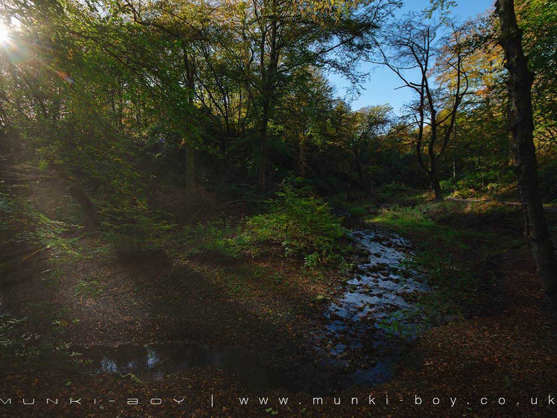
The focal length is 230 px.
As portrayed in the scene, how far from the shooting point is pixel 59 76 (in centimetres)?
445

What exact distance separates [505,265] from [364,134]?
639 inches

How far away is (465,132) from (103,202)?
1684cm

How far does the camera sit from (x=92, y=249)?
22.6 feet

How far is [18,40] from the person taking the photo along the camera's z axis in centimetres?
407

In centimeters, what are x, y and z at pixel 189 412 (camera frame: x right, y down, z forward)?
(-102, 229, 253)

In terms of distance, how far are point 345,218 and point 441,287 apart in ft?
31.7

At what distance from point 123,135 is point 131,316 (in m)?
4.53

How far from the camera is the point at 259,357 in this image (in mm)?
3749

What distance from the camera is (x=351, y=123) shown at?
23.9 m

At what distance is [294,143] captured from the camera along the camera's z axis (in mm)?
19592

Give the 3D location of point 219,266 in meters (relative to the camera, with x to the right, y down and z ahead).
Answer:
(-1.83, 1.74, 6.82)

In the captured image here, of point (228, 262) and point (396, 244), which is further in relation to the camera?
point (396, 244)

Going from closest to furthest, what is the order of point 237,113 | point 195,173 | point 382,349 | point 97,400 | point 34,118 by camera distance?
point 97,400 < point 382,349 < point 34,118 < point 195,173 < point 237,113

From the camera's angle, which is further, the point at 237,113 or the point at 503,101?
the point at 237,113

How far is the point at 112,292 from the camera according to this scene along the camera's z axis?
218 inches

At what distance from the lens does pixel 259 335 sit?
13.9ft

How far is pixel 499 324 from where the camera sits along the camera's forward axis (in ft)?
13.3

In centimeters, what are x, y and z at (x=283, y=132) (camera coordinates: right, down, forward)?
(23, -545, 1634)

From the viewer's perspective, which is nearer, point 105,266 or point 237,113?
point 105,266

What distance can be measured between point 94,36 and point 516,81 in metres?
8.04

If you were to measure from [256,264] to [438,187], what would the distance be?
15921mm

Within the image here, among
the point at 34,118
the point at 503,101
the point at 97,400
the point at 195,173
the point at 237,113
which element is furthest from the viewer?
the point at 237,113
